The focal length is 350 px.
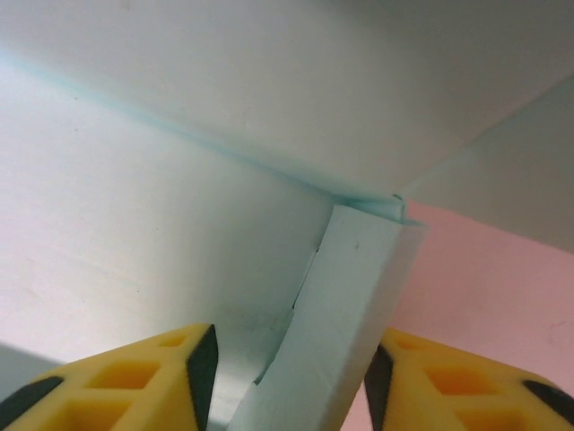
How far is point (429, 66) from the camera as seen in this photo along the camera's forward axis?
0.102 metres

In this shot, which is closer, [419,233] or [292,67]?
[419,233]

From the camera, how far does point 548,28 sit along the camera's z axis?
0.102 m

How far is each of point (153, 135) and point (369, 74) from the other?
6.4 centimetres

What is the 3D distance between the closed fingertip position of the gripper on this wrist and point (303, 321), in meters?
0.006

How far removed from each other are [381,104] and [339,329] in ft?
0.213

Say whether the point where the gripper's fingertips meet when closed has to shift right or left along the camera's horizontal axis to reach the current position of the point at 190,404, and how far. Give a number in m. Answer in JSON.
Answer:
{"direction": "left", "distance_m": 0.021}

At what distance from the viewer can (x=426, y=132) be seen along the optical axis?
0.104 m

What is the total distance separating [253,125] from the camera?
0.331ft

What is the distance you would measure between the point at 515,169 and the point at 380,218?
0.205 feet

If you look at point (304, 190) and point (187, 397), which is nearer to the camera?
point (187, 397)

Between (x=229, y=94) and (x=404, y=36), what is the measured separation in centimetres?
5.3

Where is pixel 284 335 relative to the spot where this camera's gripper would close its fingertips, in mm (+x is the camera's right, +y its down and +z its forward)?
(-2, 3, 14)

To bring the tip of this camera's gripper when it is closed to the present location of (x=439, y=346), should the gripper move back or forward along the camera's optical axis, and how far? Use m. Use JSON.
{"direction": "back", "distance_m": 0.017}

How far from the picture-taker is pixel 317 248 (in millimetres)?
106

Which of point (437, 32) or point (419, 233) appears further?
point (437, 32)

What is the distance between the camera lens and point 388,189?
105mm

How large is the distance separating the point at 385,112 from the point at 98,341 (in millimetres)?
109

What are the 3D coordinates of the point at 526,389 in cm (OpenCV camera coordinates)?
(4.2, 3.0, 6.1)

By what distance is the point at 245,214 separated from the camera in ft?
0.340

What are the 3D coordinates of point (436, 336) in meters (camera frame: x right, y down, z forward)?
(0.048, 0.038, 0.112)

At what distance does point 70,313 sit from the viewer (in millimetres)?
104

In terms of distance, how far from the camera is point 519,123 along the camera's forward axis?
0.344ft

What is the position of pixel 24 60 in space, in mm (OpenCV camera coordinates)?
(-71, -42, 95)

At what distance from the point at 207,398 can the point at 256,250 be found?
0.134ft
